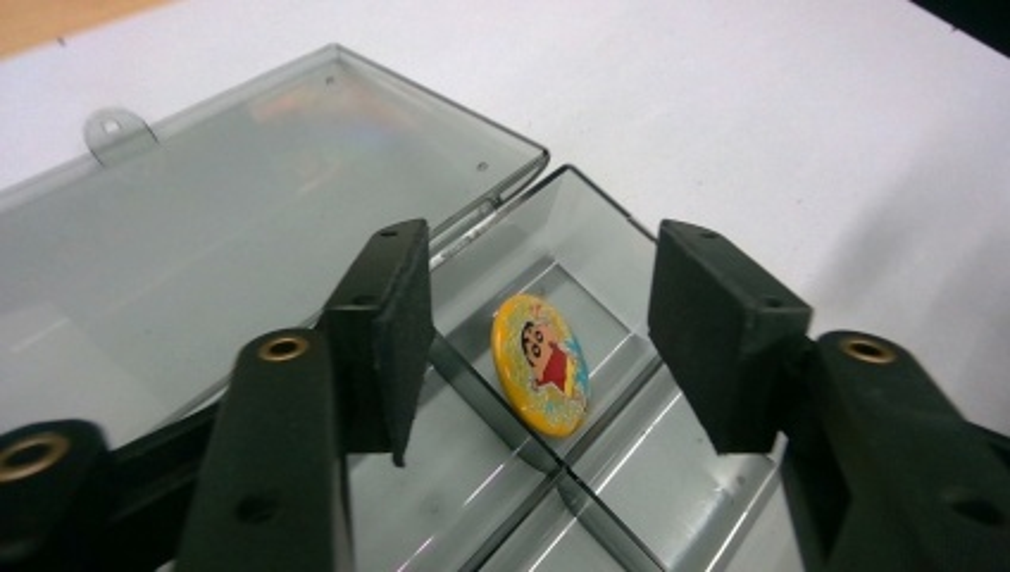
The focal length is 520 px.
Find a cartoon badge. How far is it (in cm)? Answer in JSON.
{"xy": [534, 346], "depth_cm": 15.2}
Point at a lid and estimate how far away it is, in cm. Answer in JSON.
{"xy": [179, 244], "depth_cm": 17.6}
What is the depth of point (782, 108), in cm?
25.8
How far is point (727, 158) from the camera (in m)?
0.23
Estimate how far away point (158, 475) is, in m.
0.06
